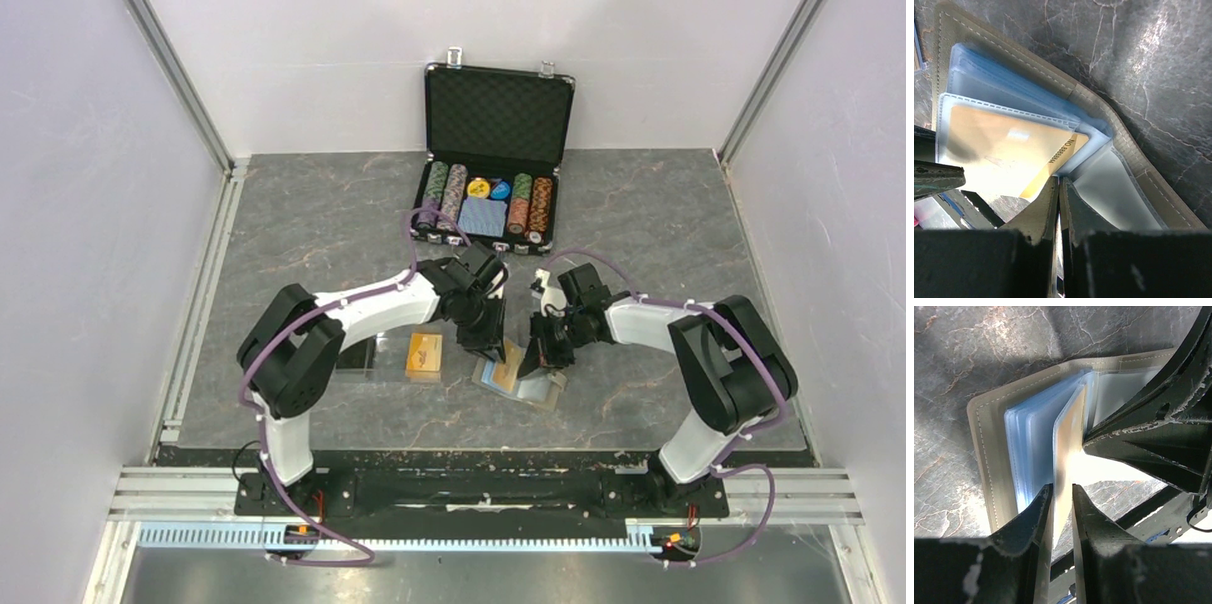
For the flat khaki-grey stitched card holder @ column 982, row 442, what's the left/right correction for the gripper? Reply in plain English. Probably 1.8 inches to the left.
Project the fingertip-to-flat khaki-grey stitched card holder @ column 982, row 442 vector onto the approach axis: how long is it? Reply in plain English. 1.0 inches from the fingertips.
